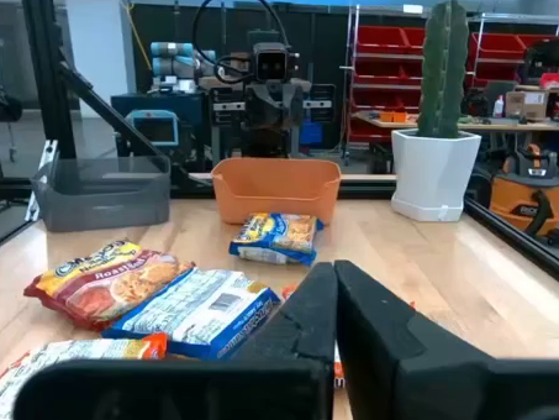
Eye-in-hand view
| pixel (x=455, y=3) z distance from camera | 2 feet |
| pixel (x=518, y=189) vs pixel (x=453, y=57) depth delta | 6 feet |
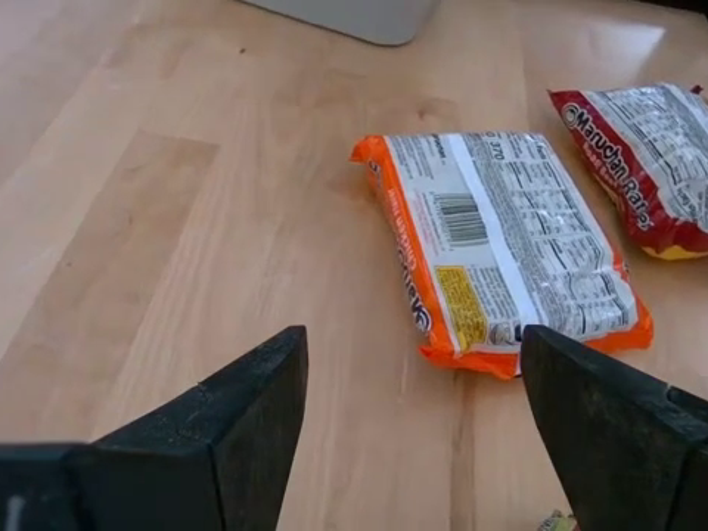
| pixel (x=255, y=161) z distance from camera | 1 foot |
